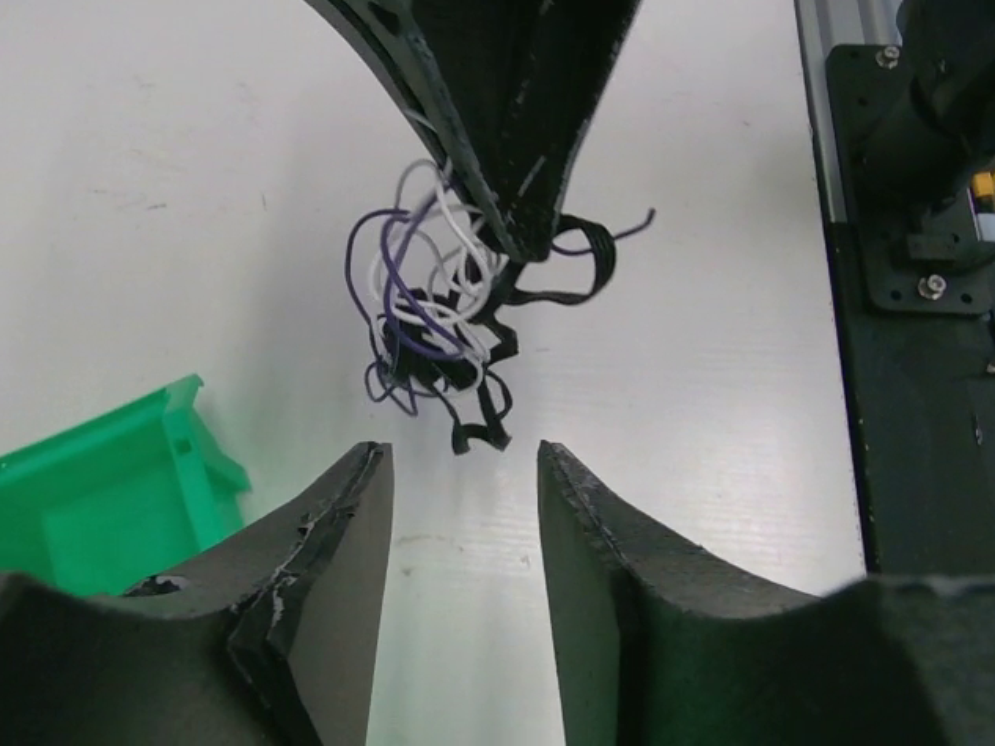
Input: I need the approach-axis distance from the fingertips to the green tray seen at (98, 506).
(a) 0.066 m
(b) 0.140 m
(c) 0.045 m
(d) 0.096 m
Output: d
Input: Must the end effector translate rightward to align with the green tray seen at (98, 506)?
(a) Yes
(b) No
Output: b
